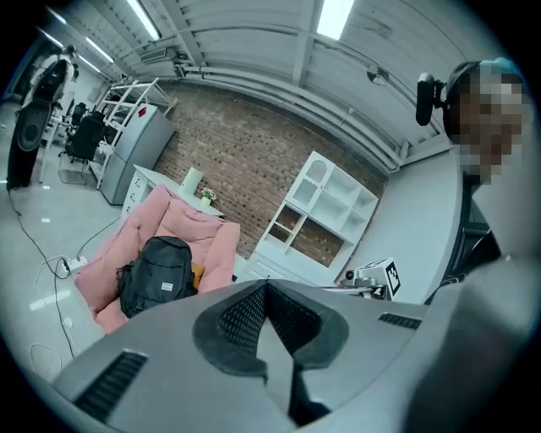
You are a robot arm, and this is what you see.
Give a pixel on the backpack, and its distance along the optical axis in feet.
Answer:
<156, 274>, 1.4 ft
